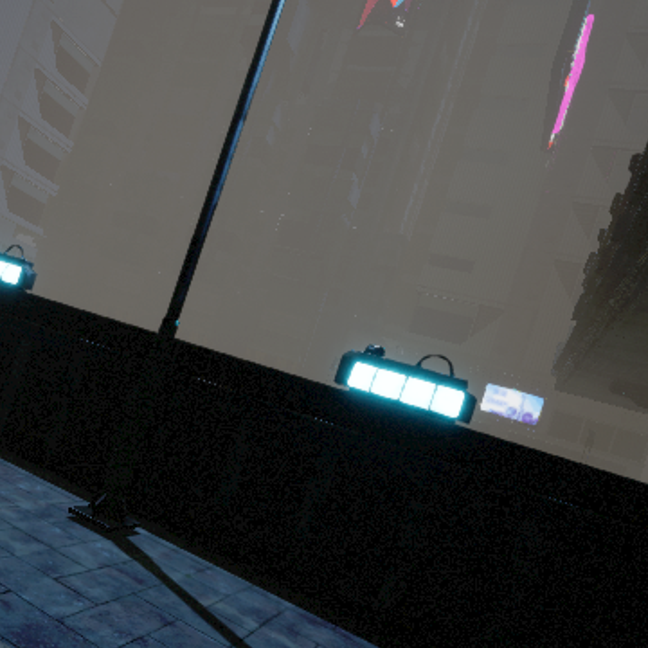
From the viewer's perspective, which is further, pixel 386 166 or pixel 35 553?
pixel 386 166

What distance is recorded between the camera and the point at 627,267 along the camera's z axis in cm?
1925

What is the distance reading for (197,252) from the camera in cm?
561

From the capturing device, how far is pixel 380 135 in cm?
7020

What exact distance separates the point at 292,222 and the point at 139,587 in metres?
64.2

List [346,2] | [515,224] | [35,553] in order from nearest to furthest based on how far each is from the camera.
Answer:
[35,553], [515,224], [346,2]

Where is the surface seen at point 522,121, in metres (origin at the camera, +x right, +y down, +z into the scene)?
(19.99, -20.80, 66.06)

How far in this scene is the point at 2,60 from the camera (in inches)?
2399

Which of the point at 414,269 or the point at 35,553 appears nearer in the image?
the point at 35,553

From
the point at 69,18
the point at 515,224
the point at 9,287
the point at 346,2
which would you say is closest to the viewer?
the point at 9,287

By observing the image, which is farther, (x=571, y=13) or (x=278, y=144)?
(x=278, y=144)

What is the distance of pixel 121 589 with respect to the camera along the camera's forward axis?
3.96 metres

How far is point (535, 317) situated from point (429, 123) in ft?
98.6

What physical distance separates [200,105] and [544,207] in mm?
45171

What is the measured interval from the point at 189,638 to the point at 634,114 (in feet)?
233

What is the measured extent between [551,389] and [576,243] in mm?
14615

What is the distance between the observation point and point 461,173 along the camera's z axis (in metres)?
66.5

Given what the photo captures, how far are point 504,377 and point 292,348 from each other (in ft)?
73.3

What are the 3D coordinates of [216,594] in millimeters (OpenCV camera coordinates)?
(-905, 2266, 4561)

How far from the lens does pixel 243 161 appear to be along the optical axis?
231ft

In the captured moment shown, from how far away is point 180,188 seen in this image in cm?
7596

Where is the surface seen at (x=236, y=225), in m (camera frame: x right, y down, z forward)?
(-10.93, -11.58, 69.42)

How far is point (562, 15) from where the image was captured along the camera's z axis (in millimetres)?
67699
